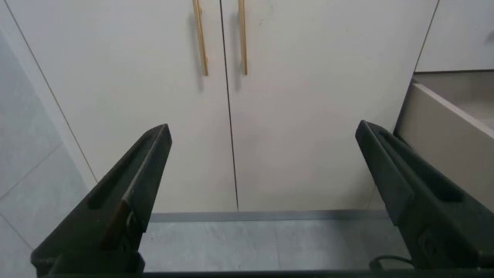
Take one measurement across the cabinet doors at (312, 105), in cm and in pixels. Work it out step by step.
Physical size ≈ 39.6 cm
Endpoints: (231, 105), (401, 105)
Size in pixels = 401 − 231 = 170 px
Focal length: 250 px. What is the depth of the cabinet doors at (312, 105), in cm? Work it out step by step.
Depth = focal length × physical size ÷ size in pixels = 250 × 39.6 ÷ 170 = 58.2 cm
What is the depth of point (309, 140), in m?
0.633
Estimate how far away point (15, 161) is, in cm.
50.5
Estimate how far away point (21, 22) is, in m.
0.461
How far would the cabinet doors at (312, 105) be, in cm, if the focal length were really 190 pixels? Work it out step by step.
Depth = focal length × physical size ÷ size in pixels = 190 × 39.6 ÷ 170 = 44.3 cm
